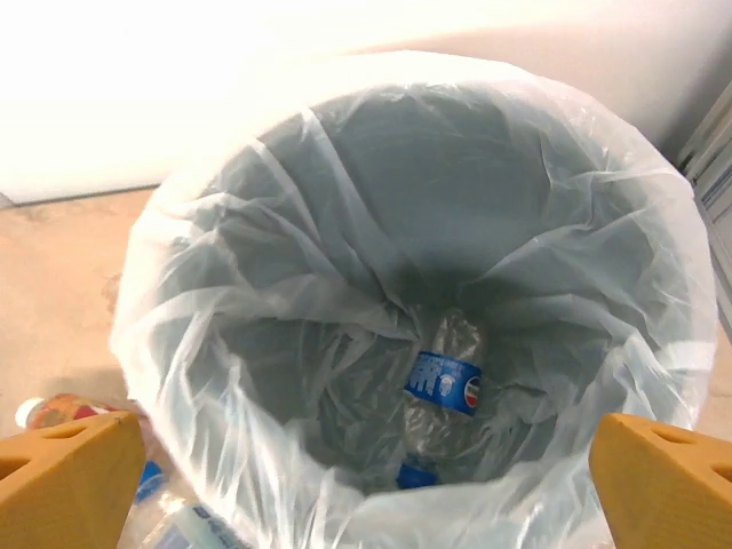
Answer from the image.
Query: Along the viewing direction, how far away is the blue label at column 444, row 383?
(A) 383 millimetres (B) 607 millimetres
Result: (A) 383 millimetres
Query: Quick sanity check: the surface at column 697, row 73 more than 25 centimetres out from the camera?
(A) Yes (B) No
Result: (A) Yes
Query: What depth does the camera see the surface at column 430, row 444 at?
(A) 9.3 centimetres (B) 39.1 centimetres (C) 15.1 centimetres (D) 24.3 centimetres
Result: (B) 39.1 centimetres
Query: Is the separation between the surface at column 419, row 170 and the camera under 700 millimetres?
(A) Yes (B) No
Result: (A) Yes
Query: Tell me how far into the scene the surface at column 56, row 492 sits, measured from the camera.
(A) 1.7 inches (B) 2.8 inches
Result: (B) 2.8 inches
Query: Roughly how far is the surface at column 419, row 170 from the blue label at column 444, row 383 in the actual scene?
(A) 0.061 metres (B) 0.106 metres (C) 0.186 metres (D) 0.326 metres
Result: (C) 0.186 metres
